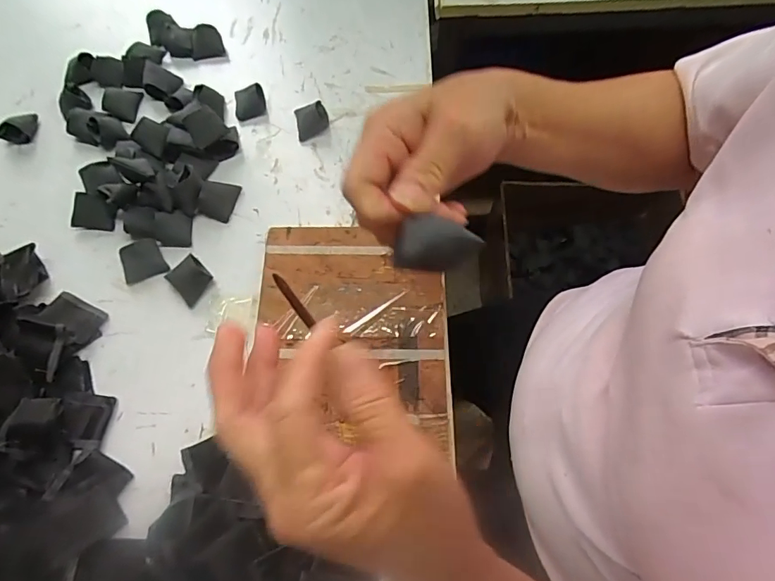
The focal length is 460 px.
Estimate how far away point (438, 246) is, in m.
0.203
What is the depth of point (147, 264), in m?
0.464
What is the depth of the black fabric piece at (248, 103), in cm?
54.2
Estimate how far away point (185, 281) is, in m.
0.454
